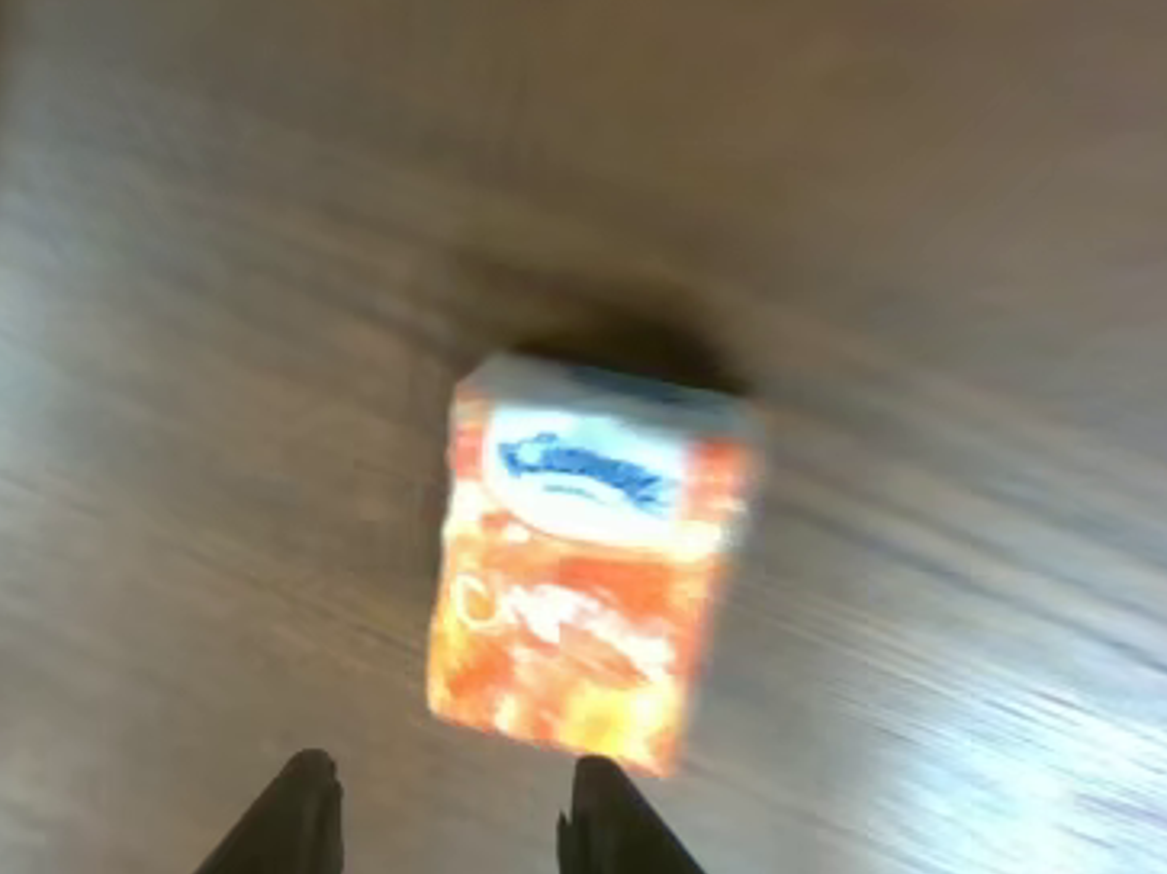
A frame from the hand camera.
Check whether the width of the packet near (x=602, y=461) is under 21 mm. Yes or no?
no

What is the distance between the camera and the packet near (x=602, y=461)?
About 160 mm.

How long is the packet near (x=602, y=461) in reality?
Around 67 mm long.

